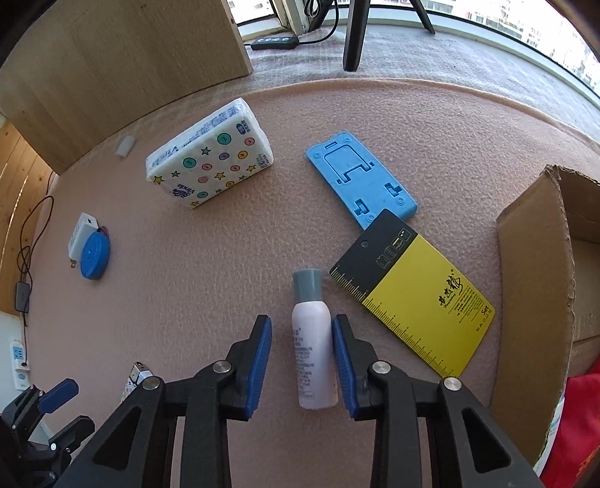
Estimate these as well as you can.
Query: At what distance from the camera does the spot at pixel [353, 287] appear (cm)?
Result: 12
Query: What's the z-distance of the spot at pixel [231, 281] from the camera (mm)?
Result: 145
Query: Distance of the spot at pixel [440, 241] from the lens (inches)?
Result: 5
